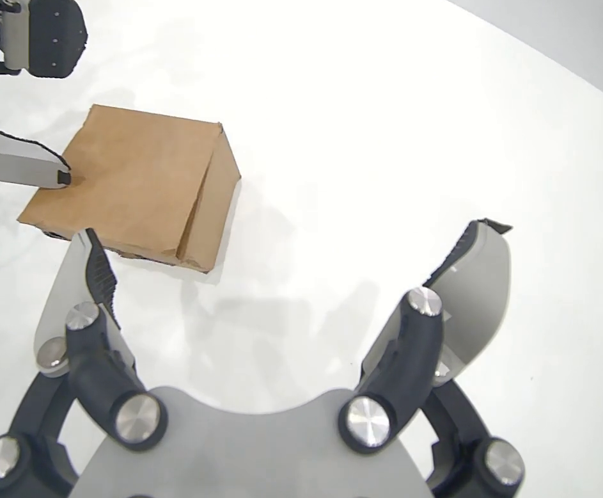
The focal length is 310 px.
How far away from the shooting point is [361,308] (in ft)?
0.779

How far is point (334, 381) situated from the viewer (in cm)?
23.1

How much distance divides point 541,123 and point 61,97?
1.407 feet

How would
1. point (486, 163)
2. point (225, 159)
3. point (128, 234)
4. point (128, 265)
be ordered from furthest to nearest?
1. point (486, 163)
2. point (128, 265)
3. point (225, 159)
4. point (128, 234)

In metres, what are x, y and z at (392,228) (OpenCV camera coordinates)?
(0.068, -0.016, 0.245)

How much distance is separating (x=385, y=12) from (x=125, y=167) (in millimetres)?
274

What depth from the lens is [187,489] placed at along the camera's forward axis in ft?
0.167

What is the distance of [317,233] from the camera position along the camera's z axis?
9.47 inches

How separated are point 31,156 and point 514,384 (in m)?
0.329

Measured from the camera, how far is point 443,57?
0.862 ft

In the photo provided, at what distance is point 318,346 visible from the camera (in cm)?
23.3

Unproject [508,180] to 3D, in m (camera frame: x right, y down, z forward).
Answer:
(0.166, -0.055, 0.255)

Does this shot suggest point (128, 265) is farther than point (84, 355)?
Yes

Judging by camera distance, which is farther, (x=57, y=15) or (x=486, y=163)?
(x=486, y=163)

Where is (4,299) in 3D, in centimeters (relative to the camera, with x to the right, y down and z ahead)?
(-24.0, 4.4, 21.8)

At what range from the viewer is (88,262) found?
92mm

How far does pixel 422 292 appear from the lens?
81 mm

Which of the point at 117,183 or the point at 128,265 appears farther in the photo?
the point at 128,265

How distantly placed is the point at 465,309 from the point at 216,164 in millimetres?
139

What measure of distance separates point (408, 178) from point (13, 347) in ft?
1.115

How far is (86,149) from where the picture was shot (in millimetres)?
145

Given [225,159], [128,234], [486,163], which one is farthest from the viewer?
[486,163]

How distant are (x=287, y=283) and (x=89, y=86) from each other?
25.2cm
